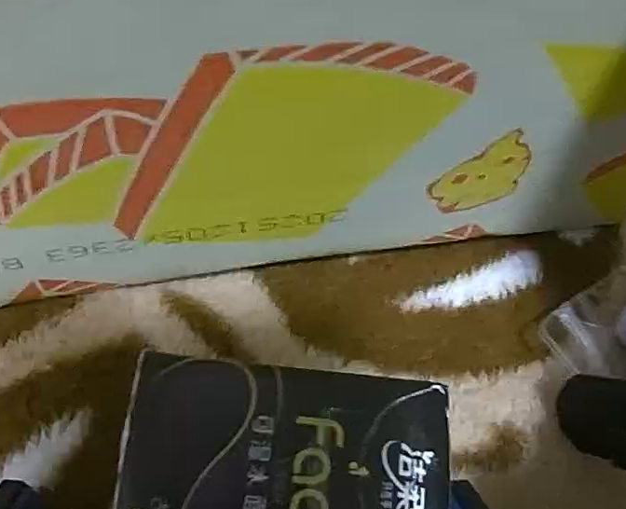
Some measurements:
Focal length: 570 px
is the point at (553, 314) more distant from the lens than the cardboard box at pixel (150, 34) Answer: Yes.
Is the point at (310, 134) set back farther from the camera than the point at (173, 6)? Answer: Yes.
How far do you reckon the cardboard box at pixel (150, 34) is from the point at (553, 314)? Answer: Roughly 123 millimetres.
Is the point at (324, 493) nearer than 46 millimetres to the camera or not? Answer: No.
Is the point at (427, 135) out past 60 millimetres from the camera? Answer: Yes.
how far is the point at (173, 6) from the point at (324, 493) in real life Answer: Roughly 85 millimetres.
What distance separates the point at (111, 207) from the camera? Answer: Roughly 107 millimetres.
